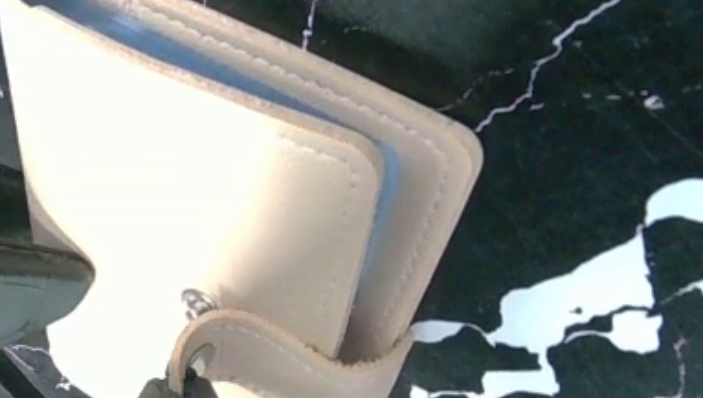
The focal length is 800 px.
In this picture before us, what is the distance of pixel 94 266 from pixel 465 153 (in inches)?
3.11

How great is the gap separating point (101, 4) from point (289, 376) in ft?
0.229

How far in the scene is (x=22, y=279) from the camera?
14.2cm

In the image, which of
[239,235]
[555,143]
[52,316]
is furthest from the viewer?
[52,316]

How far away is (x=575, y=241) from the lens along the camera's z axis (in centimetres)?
11.8

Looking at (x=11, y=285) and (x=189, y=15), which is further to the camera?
(x=11, y=285)

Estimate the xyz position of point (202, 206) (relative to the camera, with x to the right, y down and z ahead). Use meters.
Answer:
(-0.025, 0.001, 0.132)

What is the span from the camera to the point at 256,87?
122mm

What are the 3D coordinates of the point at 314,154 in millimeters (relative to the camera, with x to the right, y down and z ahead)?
(-6, -6, 118)

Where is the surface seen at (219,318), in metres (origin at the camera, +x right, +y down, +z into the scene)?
(-0.023, 0.021, 0.137)

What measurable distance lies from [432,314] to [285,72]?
0.160 feet

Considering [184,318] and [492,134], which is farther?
[184,318]

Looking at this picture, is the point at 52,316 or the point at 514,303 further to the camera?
the point at 52,316

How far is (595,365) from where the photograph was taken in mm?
129

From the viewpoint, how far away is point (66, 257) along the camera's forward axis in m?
0.152

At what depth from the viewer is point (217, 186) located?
0.419ft

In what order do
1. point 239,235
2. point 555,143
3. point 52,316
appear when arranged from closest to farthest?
point 555,143 < point 239,235 < point 52,316

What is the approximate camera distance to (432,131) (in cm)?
11.5

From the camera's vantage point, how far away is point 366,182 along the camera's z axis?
0.383 feet

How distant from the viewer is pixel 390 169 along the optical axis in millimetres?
120

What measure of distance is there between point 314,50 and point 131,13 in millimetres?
29

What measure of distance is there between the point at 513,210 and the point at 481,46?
0.081 ft
